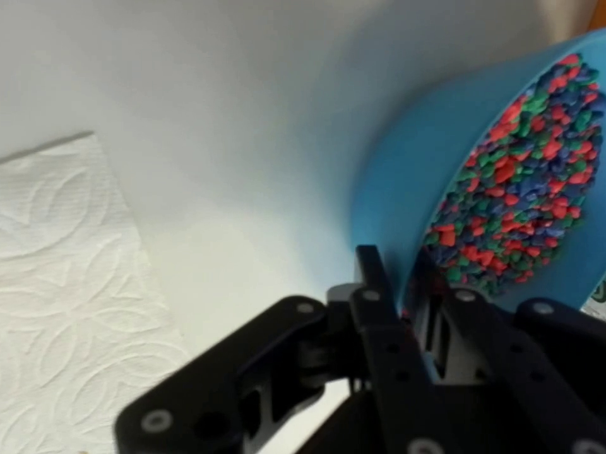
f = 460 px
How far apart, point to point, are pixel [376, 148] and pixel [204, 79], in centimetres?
8.7 cm.
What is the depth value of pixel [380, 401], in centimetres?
7.9 cm.
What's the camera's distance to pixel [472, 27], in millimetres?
211 mm.
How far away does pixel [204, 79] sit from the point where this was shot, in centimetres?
15.5 cm.
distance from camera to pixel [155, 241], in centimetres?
17.1 cm.
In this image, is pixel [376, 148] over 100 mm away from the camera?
Yes.
